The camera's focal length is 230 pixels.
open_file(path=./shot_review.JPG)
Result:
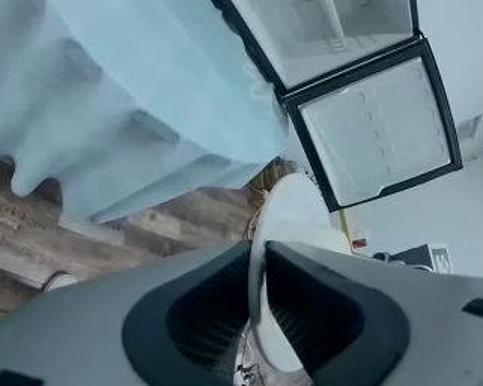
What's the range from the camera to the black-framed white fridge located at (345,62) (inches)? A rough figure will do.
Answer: 20 in
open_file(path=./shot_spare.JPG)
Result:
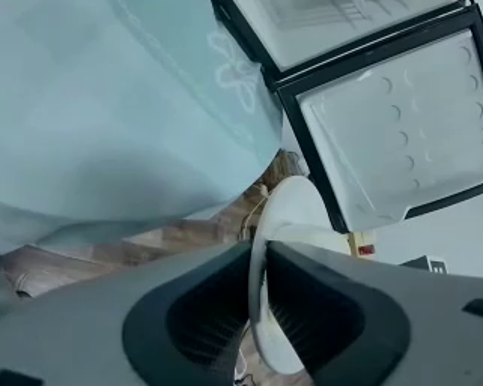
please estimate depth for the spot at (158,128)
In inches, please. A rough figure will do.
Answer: 8 in
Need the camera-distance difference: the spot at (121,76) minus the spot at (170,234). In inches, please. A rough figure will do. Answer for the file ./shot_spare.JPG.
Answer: -37 in
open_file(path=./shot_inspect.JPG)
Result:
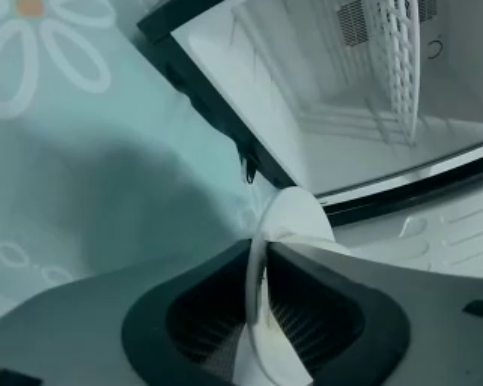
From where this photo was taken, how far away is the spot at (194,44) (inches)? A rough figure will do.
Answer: 6 in
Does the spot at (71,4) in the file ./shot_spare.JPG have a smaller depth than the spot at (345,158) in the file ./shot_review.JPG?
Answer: yes
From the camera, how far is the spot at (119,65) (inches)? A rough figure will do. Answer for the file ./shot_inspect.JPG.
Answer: 6 in
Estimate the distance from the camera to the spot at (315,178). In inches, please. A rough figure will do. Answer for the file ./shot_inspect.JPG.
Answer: 17 in
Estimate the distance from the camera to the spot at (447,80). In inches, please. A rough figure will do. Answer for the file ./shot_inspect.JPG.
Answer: 12 in
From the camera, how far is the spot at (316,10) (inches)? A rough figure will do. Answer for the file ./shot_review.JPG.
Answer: 21 in
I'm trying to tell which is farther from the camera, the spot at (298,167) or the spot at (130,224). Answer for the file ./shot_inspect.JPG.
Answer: the spot at (298,167)
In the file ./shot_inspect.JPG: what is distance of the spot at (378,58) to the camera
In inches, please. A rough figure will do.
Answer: 13 in
